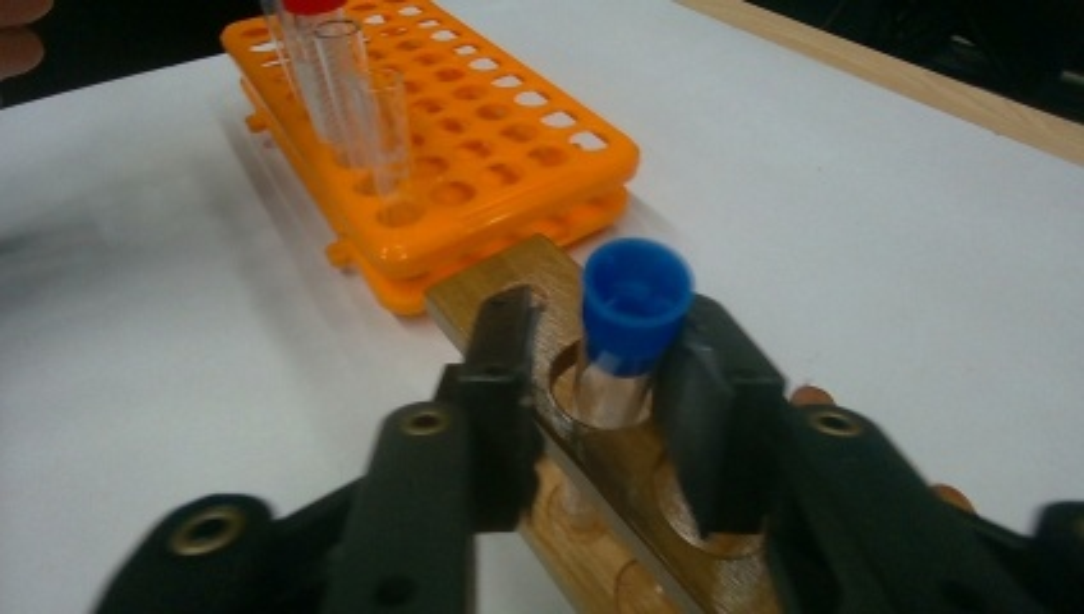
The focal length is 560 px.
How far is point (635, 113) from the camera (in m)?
0.35
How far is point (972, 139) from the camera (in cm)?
32.5
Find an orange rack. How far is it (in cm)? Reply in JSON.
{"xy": [525, 162], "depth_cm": 23.2}
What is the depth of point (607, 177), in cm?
23.3
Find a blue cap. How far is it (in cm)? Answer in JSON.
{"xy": [637, 275], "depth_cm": 7.4}
